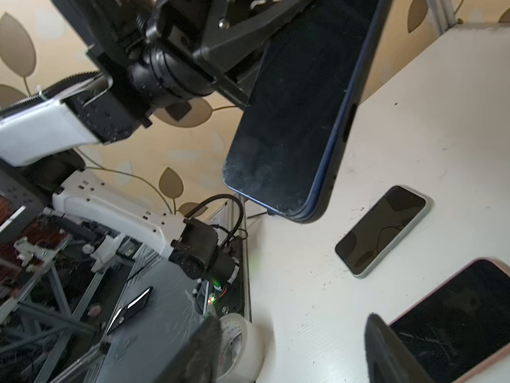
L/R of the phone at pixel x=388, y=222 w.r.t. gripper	right
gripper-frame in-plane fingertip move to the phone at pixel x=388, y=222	15.0 cm right; 12.7 cm down
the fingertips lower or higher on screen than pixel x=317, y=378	higher
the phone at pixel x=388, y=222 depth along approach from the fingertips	25.3 cm
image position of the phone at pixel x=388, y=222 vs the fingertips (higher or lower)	higher
